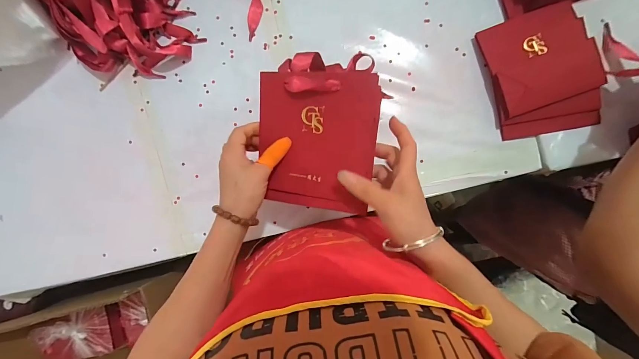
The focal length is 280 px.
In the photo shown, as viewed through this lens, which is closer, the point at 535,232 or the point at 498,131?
the point at 498,131

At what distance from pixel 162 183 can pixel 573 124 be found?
2.127ft

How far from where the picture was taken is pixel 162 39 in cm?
45.9

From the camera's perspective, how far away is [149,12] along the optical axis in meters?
0.441

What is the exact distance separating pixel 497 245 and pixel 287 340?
589 millimetres

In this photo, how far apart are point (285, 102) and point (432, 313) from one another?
0.257 meters

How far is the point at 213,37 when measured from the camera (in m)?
0.460

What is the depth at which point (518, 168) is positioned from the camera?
43.8 centimetres

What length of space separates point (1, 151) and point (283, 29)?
20.13 inches

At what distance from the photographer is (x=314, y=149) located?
1.049 feet

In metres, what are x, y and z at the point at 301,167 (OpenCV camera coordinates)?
(-0.021, -0.015, 0.327)

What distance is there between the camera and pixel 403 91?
0.446 m

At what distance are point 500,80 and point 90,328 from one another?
3.178 ft

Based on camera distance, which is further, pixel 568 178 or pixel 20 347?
pixel 20 347

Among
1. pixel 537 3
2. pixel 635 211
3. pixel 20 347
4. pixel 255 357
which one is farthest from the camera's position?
pixel 20 347

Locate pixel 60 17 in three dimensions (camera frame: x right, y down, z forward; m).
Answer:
(-0.394, -0.246, 0.426)

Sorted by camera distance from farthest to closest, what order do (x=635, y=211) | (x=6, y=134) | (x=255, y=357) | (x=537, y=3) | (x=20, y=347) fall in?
(x=20, y=347), (x=6, y=134), (x=537, y=3), (x=635, y=211), (x=255, y=357)

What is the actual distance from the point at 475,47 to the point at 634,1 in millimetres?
245

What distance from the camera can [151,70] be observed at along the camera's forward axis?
45.8 centimetres

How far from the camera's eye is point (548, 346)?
24.4 centimetres

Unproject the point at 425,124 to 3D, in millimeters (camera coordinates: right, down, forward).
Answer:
(168, -87, 443)

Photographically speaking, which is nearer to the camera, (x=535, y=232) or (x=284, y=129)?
(x=284, y=129)

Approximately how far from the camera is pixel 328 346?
0.502 feet
